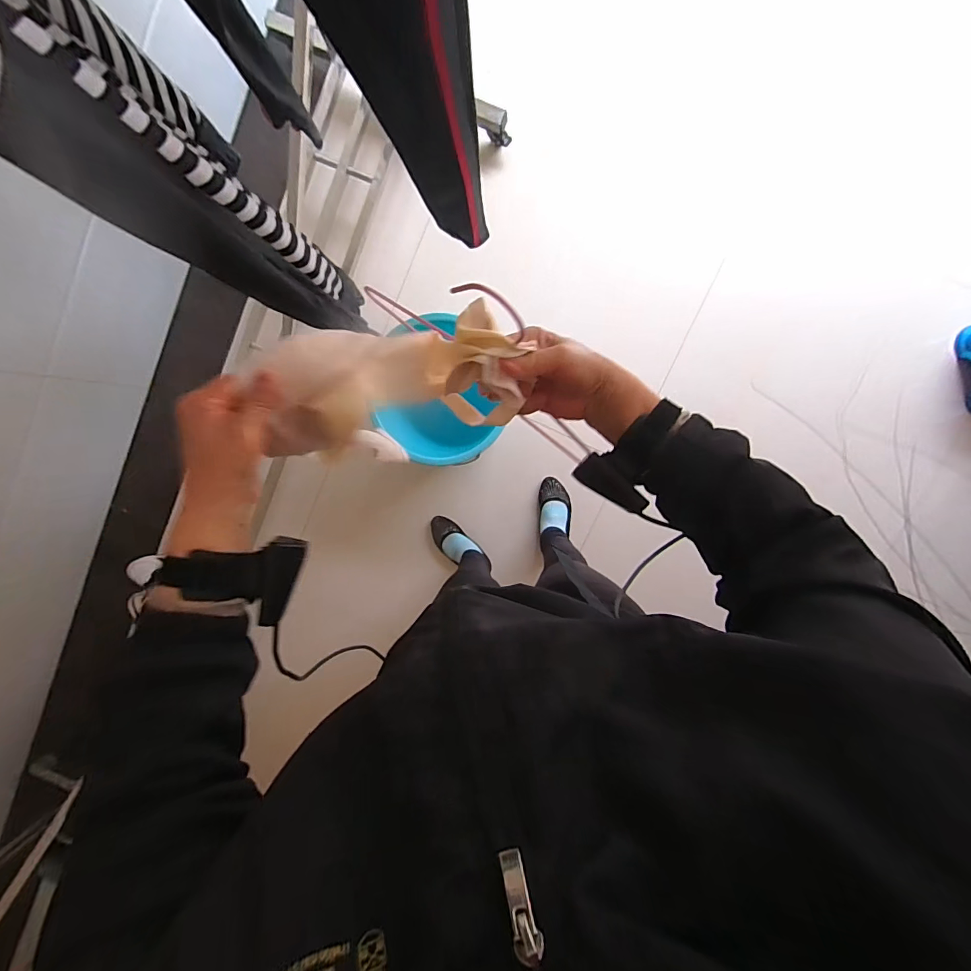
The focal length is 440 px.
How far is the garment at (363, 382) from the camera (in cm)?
39.6
